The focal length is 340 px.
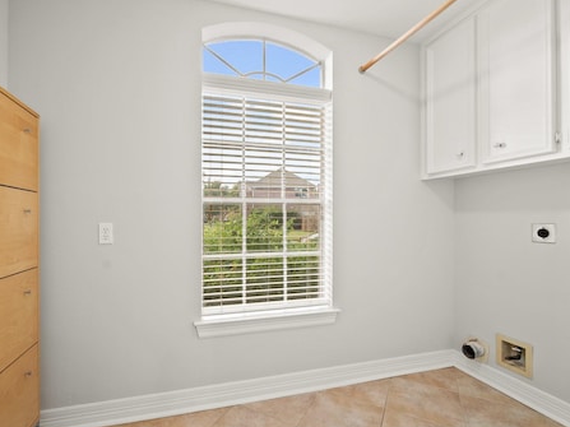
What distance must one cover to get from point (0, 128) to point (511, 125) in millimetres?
2507

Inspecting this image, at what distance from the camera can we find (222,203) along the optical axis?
2.17 meters

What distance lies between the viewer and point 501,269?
234 cm

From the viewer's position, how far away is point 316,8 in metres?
2.19

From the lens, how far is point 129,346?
6.14ft

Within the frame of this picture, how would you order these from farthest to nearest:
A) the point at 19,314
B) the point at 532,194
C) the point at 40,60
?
the point at 532,194, the point at 40,60, the point at 19,314

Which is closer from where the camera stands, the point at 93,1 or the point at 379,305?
the point at 93,1

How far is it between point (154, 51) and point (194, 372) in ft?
6.30

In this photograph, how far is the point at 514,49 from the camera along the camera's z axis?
1.98 m

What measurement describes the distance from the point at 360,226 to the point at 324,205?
11.5 inches

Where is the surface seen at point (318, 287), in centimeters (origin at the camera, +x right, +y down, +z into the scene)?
(23, 53, 240)

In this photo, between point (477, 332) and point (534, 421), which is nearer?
point (534, 421)

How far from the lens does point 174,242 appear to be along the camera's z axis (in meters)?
1.98

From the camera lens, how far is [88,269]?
1.81 meters

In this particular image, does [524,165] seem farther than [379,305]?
No

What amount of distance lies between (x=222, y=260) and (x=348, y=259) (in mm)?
883

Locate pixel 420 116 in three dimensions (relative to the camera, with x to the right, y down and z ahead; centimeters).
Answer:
(101, -73, 263)

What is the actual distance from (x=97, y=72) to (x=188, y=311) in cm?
147

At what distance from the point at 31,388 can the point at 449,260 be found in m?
2.78

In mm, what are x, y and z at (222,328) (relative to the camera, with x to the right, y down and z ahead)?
(-389, 707, 2050)

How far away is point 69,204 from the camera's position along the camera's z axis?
179 cm

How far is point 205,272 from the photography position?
2.14 metres

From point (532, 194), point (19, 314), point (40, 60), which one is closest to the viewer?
point (19, 314)
